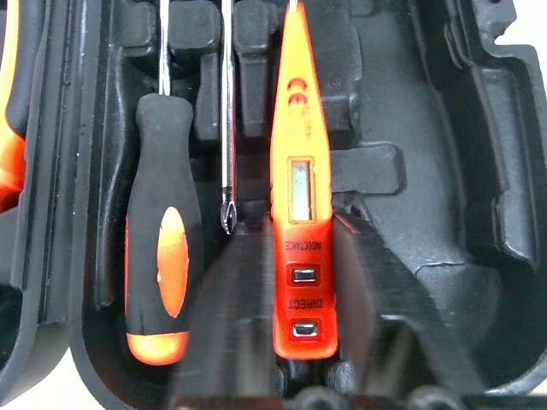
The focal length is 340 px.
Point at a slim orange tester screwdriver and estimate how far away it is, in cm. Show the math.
Position in the image: (299, 170)
Endpoints: (271, 181), (330, 178)
Apparent size = √((330 - 271)² + (181 - 178)²) = 59 px
Real size ≈ 1.6 cm
Distance from the camera = focal length × real size / apparent size = 340 × 1.6 / 59 = 9.2 cm
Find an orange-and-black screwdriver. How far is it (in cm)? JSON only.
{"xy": [162, 281], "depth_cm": 9.2}
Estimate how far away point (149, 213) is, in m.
0.10
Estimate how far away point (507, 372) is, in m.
0.09
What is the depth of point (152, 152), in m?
0.10
